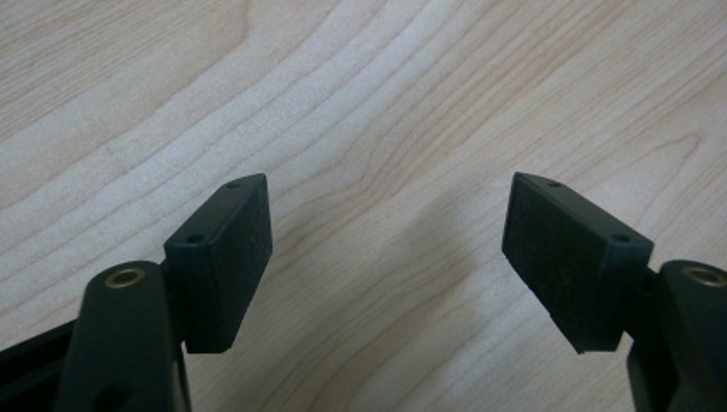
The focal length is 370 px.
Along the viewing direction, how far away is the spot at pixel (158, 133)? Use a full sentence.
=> The spot at pixel (158, 133) sits 118 mm from the camera.
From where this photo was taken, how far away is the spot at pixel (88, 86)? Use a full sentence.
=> The spot at pixel (88, 86) is at a depth of 119 mm.
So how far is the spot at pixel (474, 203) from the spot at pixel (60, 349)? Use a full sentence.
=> The distance from the spot at pixel (474, 203) to the spot at pixel (60, 349) is 107 mm.
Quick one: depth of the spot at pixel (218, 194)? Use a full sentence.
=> From the lens, the spot at pixel (218, 194) is about 87 mm away.
